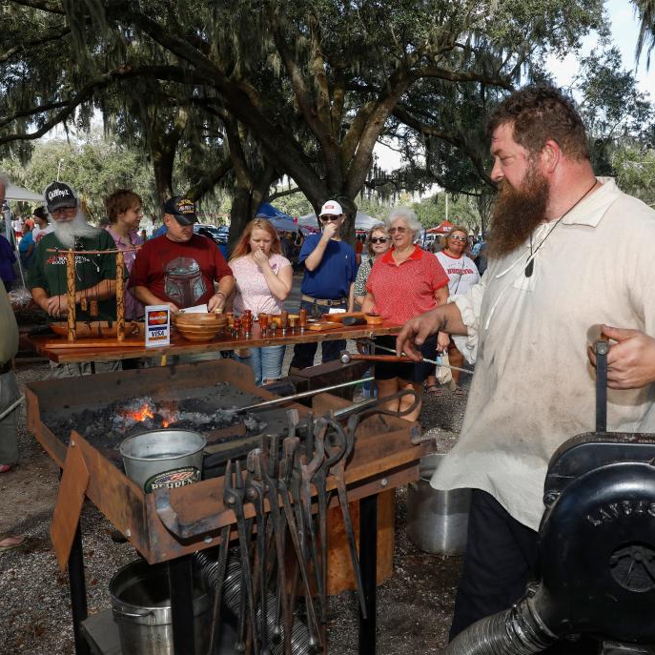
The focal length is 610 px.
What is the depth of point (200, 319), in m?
3.971
